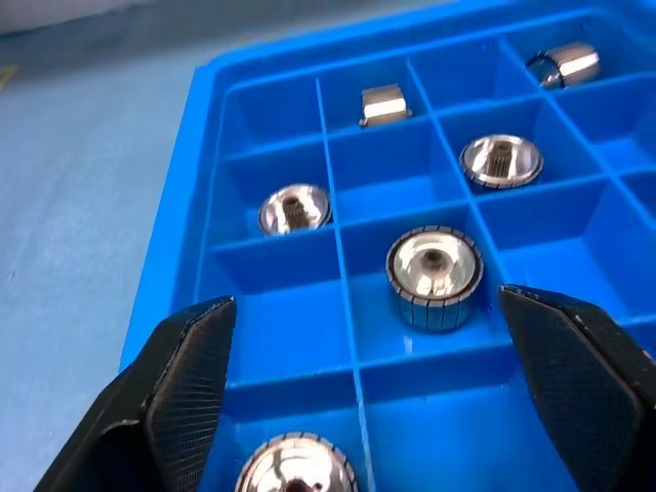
<question>Q: distance between the surface at 279,297 and the roller located at 433,278? I need it in mm.</question>
<answer>70 millimetres</answer>
<question>Roughly how far is the surface at 229,268 from the surface at 299,270 in the actual scene? I need it in mm.</question>
<answer>30 millimetres</answer>
<question>What depth does the camera see the surface at 551,236 at? I need it in mm.</question>
<answer>177 millimetres</answer>
<question>What's the camera's distance to the surface at 279,297? I need it in mm.</question>
<answer>186 millimetres</answer>
<question>What's the depth to the surface at 433,278? I need it in mm.</question>
<answer>155 millimetres</answer>
